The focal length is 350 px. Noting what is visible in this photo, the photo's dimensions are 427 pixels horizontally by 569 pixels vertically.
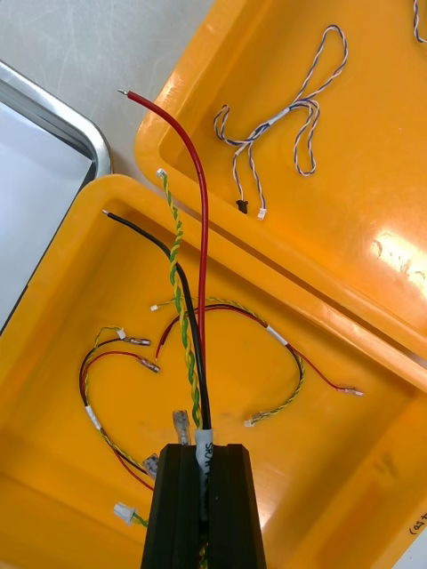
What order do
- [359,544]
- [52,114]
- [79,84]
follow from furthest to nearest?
[359,544], [79,84], [52,114]

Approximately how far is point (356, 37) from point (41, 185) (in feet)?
0.880

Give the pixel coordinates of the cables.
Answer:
(203, 391)

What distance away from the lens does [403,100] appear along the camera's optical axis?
0.273 meters

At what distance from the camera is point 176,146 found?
0.815ft

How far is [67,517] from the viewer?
1.038 feet

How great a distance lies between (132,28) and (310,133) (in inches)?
6.17

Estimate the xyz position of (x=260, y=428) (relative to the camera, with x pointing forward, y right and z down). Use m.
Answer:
(0.316, 0.049, 0.130)

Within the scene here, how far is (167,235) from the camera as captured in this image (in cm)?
28.3

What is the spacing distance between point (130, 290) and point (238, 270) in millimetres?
106

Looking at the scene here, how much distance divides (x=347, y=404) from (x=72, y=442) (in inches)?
9.85

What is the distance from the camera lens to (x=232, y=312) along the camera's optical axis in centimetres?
29.8

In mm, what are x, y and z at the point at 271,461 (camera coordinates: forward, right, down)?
(323, 61, 165)

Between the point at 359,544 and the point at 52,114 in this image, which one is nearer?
the point at 52,114

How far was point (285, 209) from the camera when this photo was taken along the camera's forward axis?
285 millimetres

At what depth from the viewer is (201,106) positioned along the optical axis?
0.258 meters

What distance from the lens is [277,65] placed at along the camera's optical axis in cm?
26.6

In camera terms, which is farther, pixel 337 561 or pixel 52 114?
pixel 337 561
